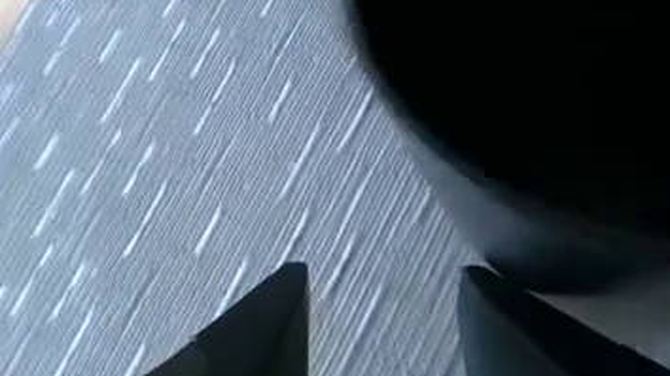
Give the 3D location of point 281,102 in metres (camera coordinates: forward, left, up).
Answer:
(0.234, 0.021, 0.032)

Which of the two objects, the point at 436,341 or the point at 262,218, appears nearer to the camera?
the point at 436,341

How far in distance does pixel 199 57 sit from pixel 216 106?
0.03 m

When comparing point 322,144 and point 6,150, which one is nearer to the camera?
point 322,144

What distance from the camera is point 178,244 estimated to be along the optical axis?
0.754ft

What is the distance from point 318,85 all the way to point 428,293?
0.09 metres

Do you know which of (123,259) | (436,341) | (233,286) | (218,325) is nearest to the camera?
(218,325)

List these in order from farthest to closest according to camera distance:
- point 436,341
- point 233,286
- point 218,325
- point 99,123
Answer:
point 99,123
point 233,286
point 436,341
point 218,325

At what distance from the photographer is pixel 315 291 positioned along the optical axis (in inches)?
8.05

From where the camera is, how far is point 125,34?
27.8cm

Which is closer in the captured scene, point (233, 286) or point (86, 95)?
point (233, 286)

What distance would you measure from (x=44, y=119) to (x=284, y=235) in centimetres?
13.9

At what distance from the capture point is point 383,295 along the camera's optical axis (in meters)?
0.20

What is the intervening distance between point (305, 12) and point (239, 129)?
0.05 m

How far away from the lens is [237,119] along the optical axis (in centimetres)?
23.9

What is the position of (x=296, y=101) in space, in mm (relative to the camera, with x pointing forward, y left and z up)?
(232, 15, 33)

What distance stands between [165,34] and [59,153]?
70 mm

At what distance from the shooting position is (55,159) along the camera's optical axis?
0.27m

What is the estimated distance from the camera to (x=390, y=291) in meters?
0.20

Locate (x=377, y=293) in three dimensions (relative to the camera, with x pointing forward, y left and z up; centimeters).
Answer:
(19.6, -1.4, -3.4)

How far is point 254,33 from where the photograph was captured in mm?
251

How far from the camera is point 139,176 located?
0.25 meters
